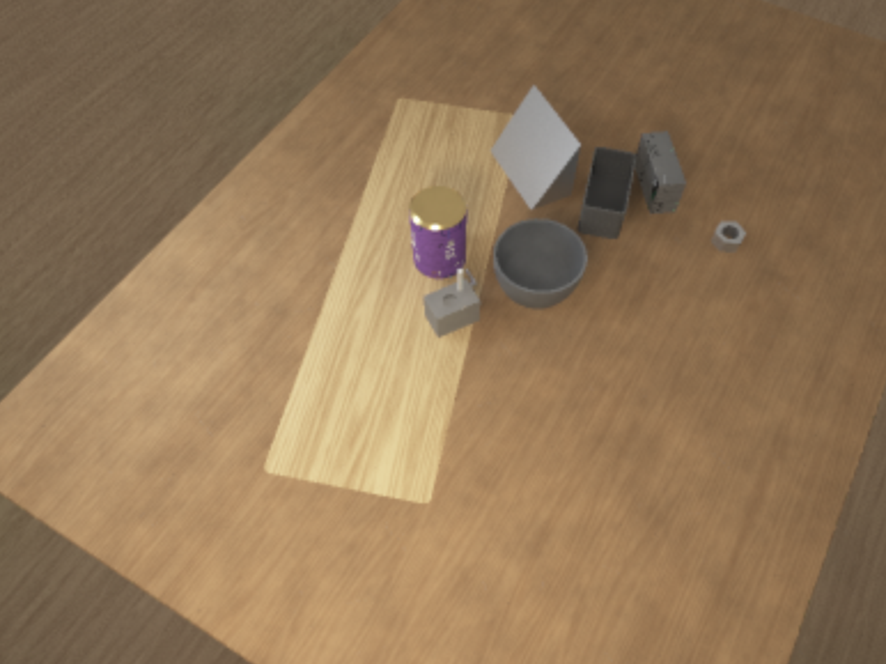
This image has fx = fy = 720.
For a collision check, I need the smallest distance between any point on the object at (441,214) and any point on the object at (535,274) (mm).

39

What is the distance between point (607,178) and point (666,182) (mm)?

110

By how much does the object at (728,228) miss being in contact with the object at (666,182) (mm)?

65

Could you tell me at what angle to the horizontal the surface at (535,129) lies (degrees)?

55

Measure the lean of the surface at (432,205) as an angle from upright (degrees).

90

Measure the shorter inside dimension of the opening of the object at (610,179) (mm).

56

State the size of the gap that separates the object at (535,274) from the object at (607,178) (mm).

44

